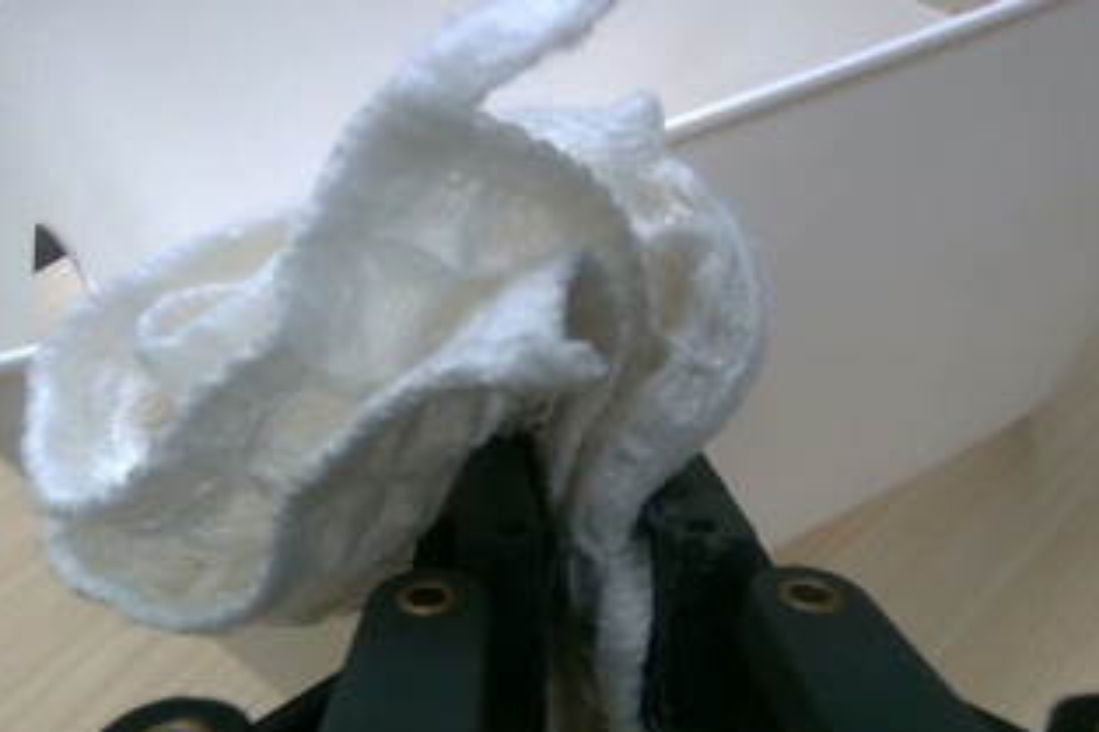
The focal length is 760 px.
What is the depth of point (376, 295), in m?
0.08
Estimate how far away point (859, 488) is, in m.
0.22
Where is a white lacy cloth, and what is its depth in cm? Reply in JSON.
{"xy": [502, 285], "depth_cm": 8.0}
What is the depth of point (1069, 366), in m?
0.22
